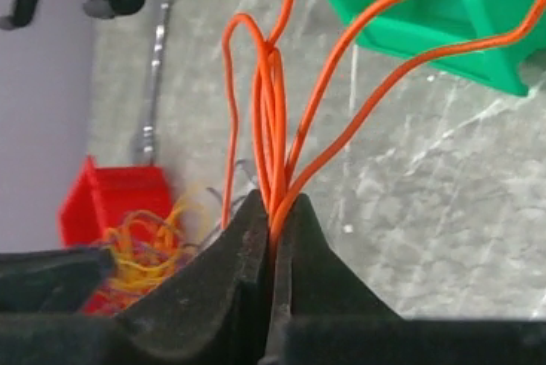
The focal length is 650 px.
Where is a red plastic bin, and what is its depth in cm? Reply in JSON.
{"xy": [115, 189], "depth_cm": 61.7}
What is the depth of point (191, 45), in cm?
62.8
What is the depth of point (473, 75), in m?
0.323
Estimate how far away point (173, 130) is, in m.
0.654
